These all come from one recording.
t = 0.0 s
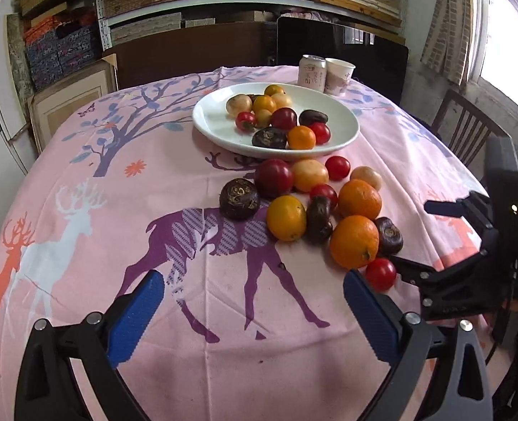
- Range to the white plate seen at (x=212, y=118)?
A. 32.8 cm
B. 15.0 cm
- A
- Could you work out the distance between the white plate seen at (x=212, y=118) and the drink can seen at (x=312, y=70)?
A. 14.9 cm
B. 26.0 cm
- B
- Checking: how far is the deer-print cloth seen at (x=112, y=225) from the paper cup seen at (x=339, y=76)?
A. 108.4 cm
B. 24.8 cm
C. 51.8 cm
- C
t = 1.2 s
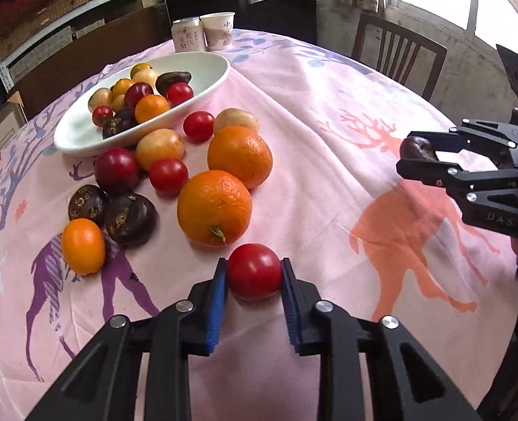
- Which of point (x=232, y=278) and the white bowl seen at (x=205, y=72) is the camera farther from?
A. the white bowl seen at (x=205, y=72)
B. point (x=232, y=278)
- A
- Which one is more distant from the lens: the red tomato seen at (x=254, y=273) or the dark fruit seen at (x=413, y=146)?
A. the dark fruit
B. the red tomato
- A
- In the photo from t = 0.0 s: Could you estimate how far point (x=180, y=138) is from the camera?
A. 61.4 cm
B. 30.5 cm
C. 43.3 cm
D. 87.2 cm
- B
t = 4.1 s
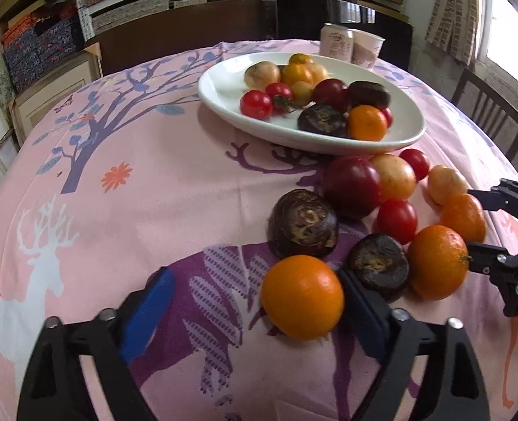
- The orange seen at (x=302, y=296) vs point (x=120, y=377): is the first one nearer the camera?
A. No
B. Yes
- A
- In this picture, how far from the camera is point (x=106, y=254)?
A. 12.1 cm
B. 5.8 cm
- A
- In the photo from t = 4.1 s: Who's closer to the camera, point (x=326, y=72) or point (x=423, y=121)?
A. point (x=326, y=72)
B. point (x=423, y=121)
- B
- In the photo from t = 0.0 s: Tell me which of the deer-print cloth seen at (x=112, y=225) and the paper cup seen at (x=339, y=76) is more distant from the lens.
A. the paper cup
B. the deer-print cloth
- A
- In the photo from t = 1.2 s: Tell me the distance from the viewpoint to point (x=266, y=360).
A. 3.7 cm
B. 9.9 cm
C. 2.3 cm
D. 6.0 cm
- B
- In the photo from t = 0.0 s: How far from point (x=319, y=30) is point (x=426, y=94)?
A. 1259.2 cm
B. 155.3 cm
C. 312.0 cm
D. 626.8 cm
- B
